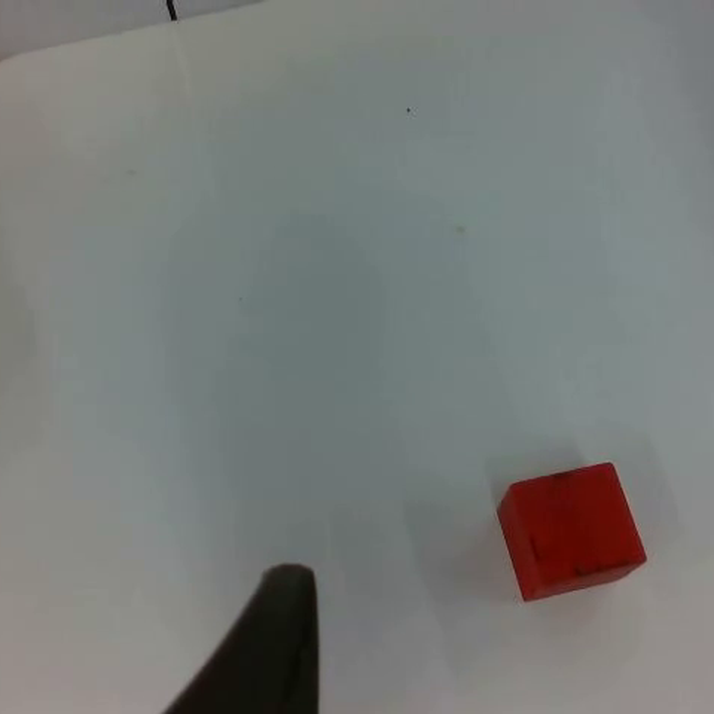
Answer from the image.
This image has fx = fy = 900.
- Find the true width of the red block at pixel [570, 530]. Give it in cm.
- 6.3 centimetres
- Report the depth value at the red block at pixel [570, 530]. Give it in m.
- 0.414 metres
